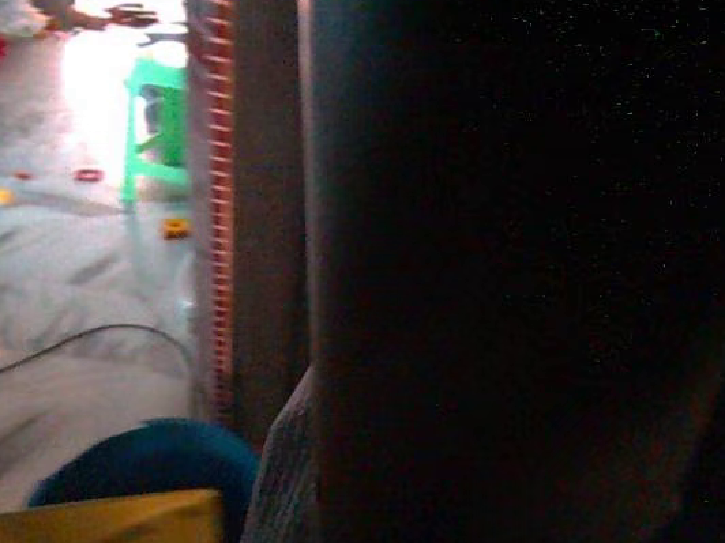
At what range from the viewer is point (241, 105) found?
59.7 centimetres

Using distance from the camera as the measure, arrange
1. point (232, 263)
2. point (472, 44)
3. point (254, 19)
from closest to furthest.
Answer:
point (472, 44), point (254, 19), point (232, 263)

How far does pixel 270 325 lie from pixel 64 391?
1.481ft

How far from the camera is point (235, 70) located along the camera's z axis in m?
0.575

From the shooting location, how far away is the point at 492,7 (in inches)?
1.46

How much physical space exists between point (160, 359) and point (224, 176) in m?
0.547

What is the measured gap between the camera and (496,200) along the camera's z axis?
42mm

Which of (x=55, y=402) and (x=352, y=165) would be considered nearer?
(x=352, y=165)

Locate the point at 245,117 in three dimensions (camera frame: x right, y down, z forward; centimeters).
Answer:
(-12.7, -16.8, 60.6)

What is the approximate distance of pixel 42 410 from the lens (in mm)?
928

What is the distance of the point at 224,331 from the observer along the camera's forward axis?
0.764 metres

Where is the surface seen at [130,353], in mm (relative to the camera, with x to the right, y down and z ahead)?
(-442, 155, 1057)

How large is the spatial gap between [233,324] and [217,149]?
0.822 feet

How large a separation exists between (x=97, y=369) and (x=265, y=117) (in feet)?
2.138

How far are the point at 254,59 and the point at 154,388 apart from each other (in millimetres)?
655

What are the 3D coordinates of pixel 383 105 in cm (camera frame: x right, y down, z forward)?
(0.2, -1.2, 4.1)

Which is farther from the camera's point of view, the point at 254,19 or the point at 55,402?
the point at 55,402

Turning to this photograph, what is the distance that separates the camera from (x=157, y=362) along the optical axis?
104.6 centimetres

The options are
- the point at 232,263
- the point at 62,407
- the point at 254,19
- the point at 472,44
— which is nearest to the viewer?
the point at 472,44

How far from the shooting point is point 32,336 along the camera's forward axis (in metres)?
1.059

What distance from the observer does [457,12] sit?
38mm
